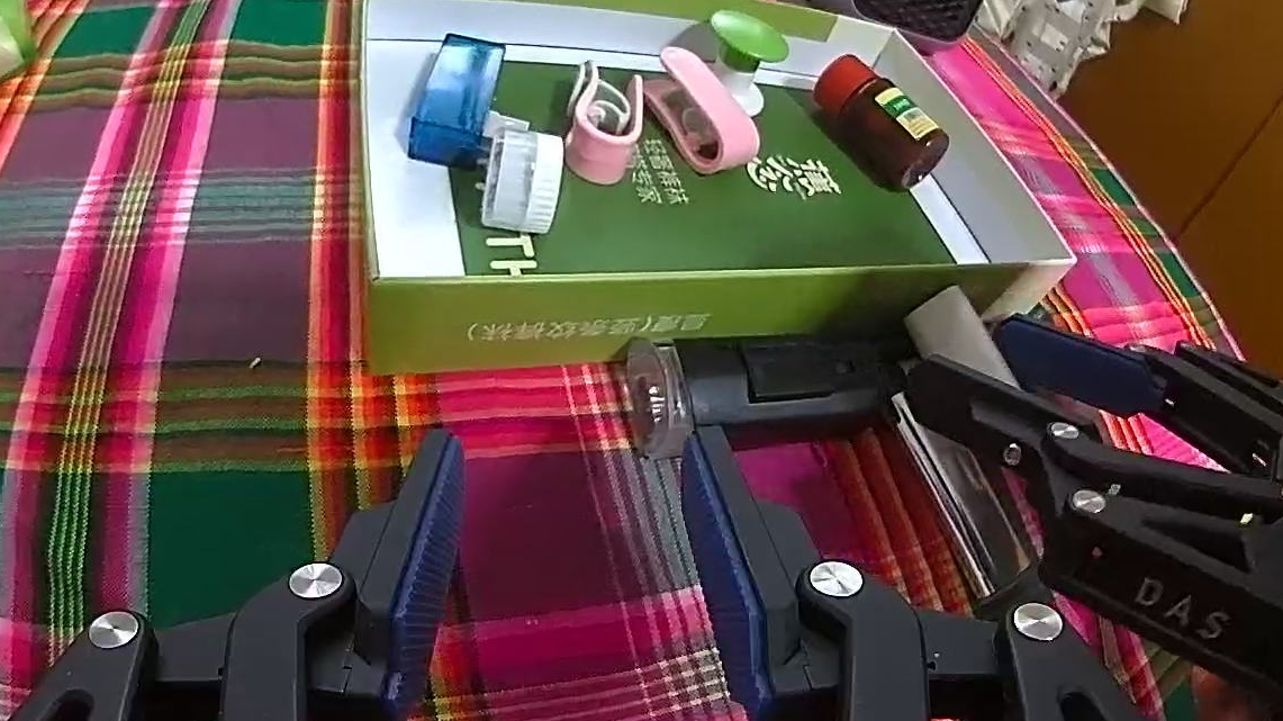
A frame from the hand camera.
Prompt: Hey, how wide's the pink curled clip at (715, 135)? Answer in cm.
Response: 2.5 cm

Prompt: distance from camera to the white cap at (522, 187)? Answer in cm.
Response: Depth: 17.6 cm.

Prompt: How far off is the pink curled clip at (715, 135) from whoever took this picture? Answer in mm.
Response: It's 219 mm away.

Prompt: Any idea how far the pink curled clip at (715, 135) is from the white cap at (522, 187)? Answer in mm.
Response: Estimated: 77 mm.

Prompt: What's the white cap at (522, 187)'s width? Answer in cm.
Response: Best guess: 1.9 cm.

